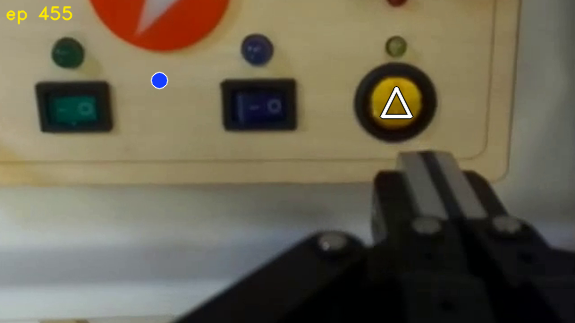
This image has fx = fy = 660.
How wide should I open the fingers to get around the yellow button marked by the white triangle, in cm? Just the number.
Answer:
1.4
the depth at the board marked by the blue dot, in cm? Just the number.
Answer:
18.6
